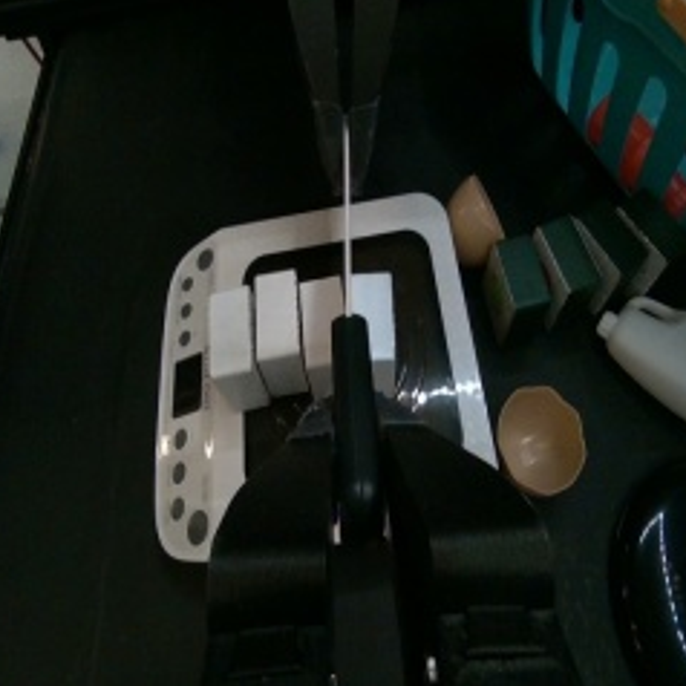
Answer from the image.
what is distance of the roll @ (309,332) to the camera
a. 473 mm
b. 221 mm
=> b
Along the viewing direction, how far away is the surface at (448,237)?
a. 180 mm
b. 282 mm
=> b
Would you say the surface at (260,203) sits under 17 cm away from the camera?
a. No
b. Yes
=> a
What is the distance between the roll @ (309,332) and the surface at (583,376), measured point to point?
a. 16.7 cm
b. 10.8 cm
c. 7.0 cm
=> a
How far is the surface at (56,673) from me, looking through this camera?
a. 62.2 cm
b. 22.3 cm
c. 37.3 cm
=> b
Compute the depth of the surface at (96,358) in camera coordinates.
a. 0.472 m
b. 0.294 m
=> b
